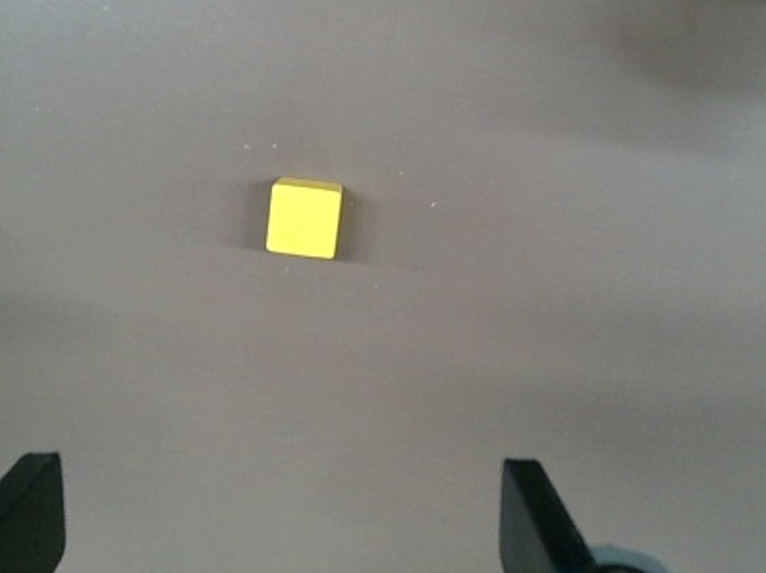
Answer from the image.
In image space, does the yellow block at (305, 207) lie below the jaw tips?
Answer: No.
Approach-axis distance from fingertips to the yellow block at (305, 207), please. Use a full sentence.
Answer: Depth-wise, along the approach, the yellow block at (305, 207) lies in front of the fingers by 380 mm.
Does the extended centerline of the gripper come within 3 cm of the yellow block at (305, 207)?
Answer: Yes.
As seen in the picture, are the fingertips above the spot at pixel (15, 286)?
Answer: No.
